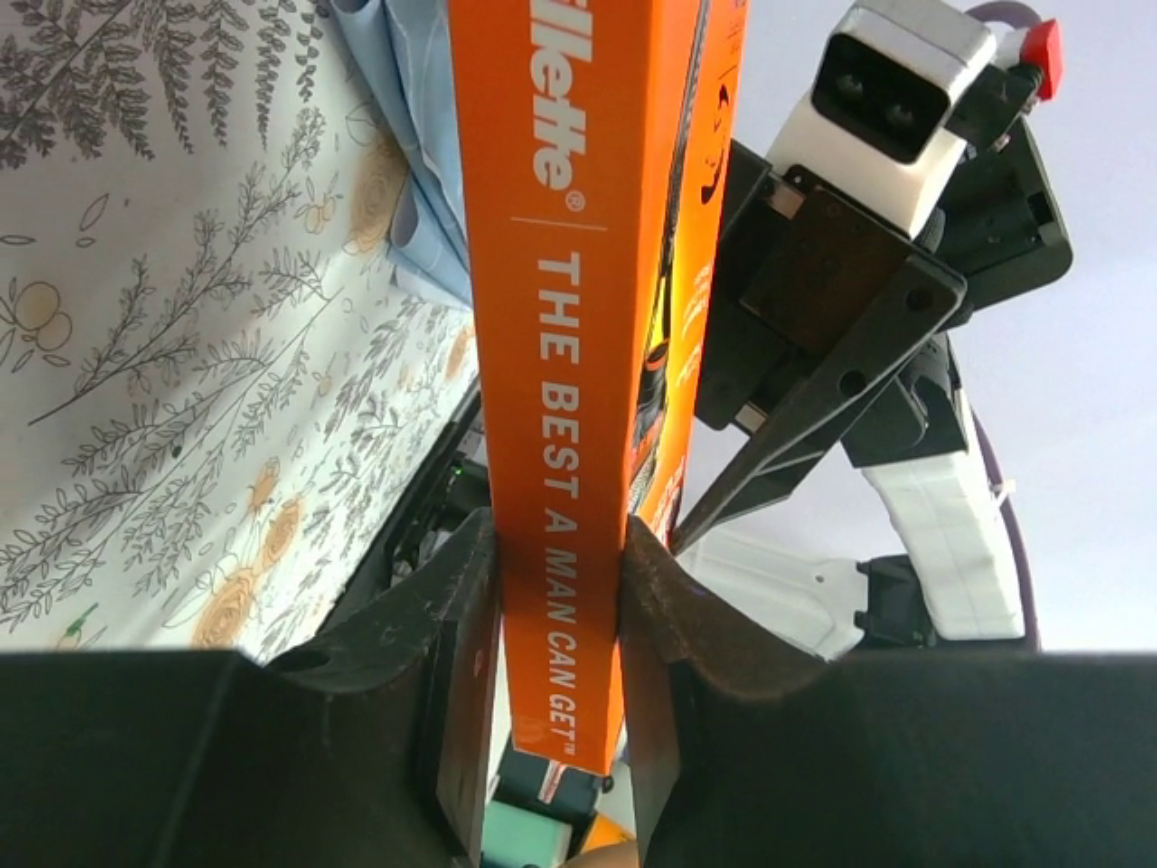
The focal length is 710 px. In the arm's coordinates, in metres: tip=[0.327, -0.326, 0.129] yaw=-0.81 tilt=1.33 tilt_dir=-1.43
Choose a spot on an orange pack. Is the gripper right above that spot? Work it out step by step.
Orange pack: pixel (597, 103)
Where the gripper would land: (80, 376)
Gap right in the picture ≈ 0.048 m
Gap up in the picture ≈ 0.075 m
Picture right, in the arm's axes = (cos(yaw), sin(yaw)) = (cos(-0.81), sin(-0.81)) = (0.689, -0.724)
Picture up, in the arm's axes = (-sin(yaw), cos(yaw)) = (0.724, 0.689)
Move = gap right · picture right + gap up · picture up = 0.048 · (0.689, -0.724) + 0.075 · (0.724, 0.689) = (0.087, 0.017) m
Target = tip + move = (0.327, -0.326) + (0.087, 0.017) = (0.414, -0.309) m
Distance to move = √(0.087² + 0.017²) = 0.089 m
Lined up (within 0.02 m)? 0.089 ≥ 0.02, so no
